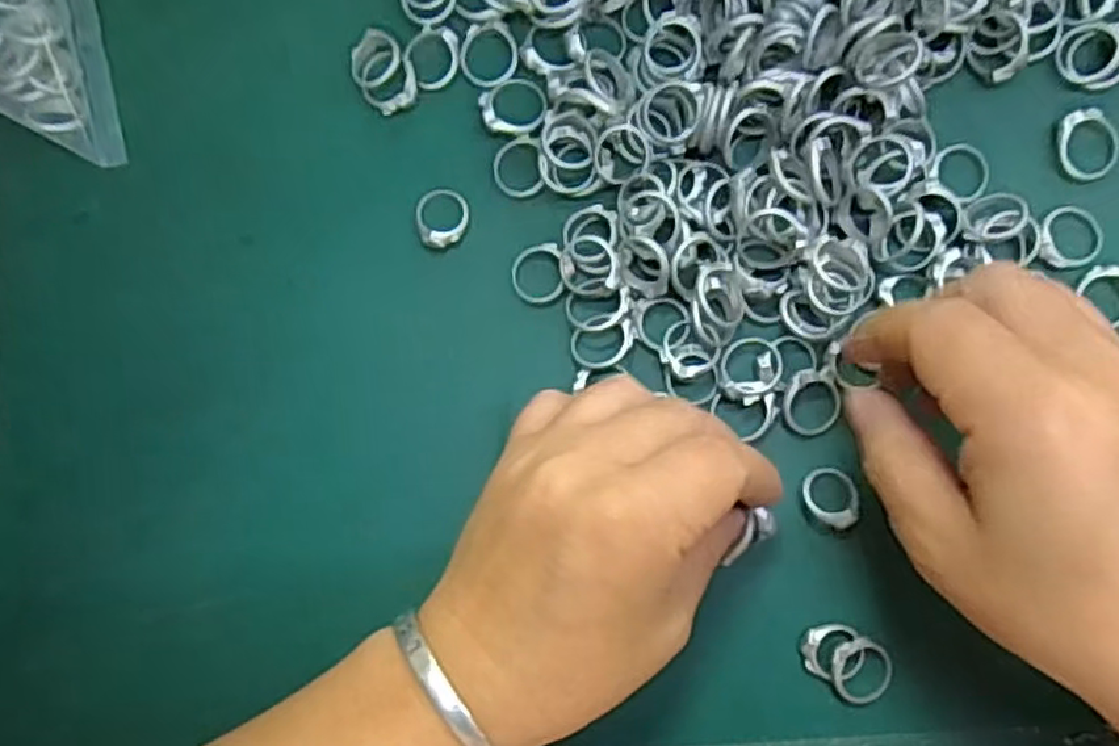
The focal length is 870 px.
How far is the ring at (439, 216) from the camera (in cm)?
30.7
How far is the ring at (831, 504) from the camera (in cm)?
29.3
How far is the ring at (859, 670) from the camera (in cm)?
29.0
